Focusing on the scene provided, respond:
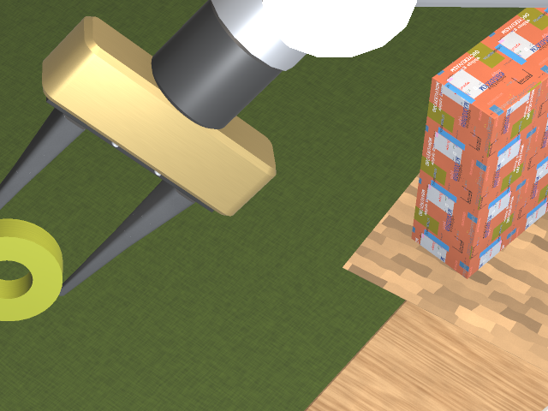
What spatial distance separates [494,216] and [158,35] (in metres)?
1.28

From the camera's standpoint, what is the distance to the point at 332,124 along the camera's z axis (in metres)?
2.50

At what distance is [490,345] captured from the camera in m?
1.42

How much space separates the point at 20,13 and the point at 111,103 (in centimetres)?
167.4

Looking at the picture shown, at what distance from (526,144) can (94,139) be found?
117.9cm

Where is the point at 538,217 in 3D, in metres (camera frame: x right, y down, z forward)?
(0.233, 0.010, 1.503)

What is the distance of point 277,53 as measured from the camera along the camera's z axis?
3.248 ft

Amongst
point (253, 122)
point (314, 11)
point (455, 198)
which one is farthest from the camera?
point (253, 122)

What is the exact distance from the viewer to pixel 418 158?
96.85 inches

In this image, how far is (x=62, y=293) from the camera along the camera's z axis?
3.674 feet

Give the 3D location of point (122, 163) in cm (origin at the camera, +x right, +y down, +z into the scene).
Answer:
(-21.6, -5.9, 244.0)

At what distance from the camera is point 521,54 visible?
1.36 m

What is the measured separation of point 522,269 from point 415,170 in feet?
3.22

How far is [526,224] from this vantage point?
1.49 m

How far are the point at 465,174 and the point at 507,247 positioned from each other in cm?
13.2

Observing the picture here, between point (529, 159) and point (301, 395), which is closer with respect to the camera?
point (529, 159)

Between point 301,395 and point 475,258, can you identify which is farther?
point 301,395

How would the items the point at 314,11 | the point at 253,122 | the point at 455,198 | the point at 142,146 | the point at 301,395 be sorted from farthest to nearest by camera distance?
the point at 253,122
the point at 301,395
the point at 455,198
the point at 142,146
the point at 314,11

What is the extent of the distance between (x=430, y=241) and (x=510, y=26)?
20.4 centimetres

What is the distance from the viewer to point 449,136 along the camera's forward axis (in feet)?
4.48

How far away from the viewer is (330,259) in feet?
7.65

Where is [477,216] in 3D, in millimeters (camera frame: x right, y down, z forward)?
(167, 9, 1398)

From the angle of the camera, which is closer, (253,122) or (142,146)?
(142,146)
